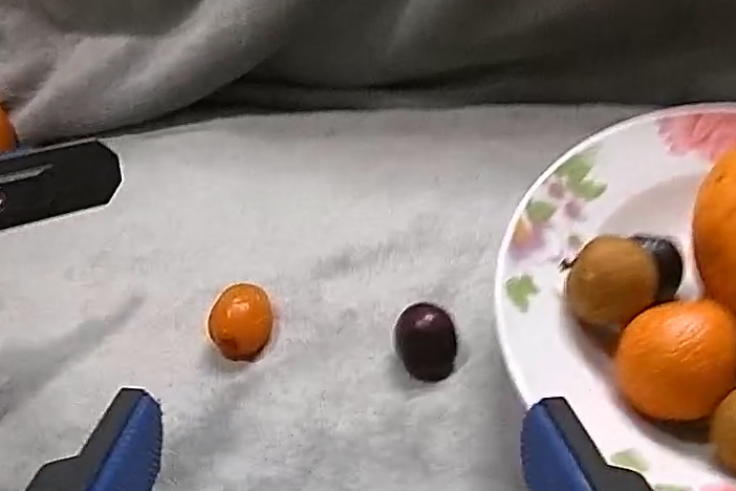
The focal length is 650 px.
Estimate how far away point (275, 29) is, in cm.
32.4
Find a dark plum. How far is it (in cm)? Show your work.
Location: (426, 339)
Edges: (425, 303), (425, 380)
Size in pixels = 380 - 303 = 77 px
Actual size ≈ 2.5 cm
Distance = focal length * actual size / size in pixels = 650 * 2.5 / 77 = 21.1 cm
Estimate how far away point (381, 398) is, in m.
0.208
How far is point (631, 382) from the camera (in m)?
0.160
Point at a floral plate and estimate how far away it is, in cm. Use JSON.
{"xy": [635, 178], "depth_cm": 22.2}
